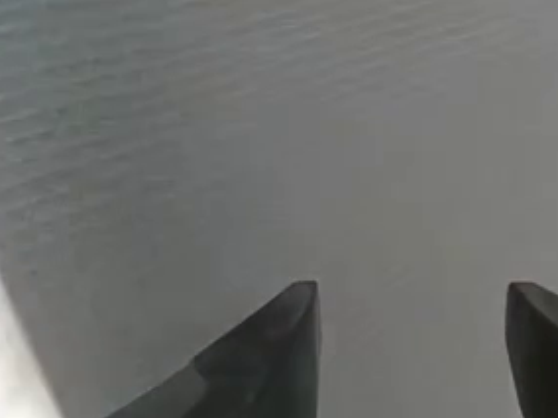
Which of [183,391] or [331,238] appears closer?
[183,391]

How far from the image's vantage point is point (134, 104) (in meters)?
0.133

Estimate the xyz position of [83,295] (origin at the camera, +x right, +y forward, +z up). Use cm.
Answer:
(-3.8, 13.0, -1.7)

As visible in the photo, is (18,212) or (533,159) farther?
(533,159)

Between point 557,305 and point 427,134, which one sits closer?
point 557,305

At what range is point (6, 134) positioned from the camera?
125 millimetres

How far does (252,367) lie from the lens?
0.241 feet

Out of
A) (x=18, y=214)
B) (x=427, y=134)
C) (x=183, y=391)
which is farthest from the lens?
(x=427, y=134)

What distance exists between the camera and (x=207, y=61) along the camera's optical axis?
13.8 centimetres

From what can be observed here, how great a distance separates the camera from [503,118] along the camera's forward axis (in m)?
0.166

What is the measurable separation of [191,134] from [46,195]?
0.031m

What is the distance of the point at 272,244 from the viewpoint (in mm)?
144

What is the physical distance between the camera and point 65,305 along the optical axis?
5.09 inches

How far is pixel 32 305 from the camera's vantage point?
0.127 meters

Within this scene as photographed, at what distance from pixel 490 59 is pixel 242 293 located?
8.9 cm

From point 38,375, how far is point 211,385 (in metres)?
0.070

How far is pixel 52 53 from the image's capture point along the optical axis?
12.8cm

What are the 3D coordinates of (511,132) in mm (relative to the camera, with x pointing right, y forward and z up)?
(63, 167, 21)

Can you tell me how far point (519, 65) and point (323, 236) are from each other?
0.244ft

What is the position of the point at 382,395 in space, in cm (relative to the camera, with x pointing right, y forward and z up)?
(2.5, 15.4, -4.6)

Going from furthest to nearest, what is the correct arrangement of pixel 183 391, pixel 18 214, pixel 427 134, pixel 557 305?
pixel 427 134 > pixel 18 214 > pixel 557 305 > pixel 183 391

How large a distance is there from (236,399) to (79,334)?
2.85 inches

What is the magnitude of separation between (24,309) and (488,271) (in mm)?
110
